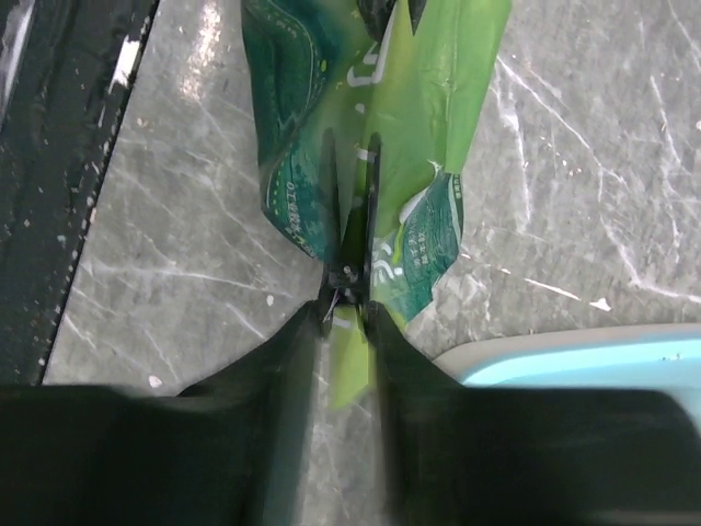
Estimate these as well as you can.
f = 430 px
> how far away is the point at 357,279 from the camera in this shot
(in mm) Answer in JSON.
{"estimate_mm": 164}
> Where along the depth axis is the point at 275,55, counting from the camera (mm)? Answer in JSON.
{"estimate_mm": 212}
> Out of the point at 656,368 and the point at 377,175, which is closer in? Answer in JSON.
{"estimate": "point at 377,175"}
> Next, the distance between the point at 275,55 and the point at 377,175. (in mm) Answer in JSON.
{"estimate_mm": 101}
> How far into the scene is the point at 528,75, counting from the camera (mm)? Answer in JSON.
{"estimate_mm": 334}
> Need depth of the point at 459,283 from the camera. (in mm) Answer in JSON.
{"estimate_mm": 357}
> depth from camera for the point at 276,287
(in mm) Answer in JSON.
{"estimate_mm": 328}
